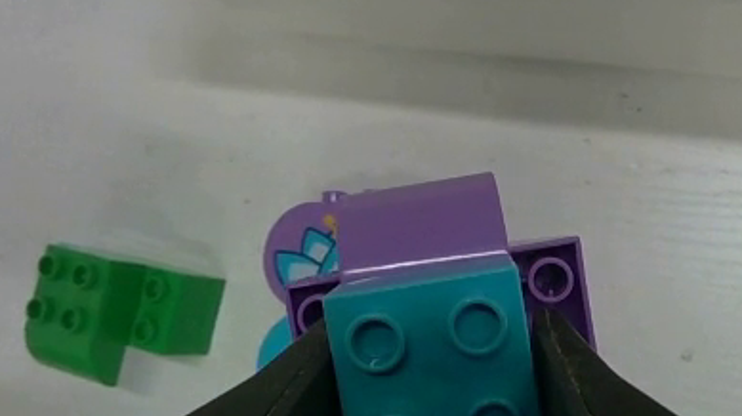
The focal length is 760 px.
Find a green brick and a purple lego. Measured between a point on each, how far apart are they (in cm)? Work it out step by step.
Green brick: pixel (81, 310), depth ~ 26.5 cm
Purple lego: pixel (433, 222), depth ~ 13.9 cm
Difference across the image ~ 13.5 cm
Depth difference = 26.5 - 13.9 = 12.6 cm
Straight-line distance = sqrt(difference across the image**2 + depth difference**2) = sqrt(13.5**2 + 12.6**2) = 18.5 cm
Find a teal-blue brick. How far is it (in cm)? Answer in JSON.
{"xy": [428, 342], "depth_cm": 11.8}
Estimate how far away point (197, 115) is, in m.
0.32
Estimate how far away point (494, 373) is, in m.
0.12
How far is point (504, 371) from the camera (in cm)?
11.8
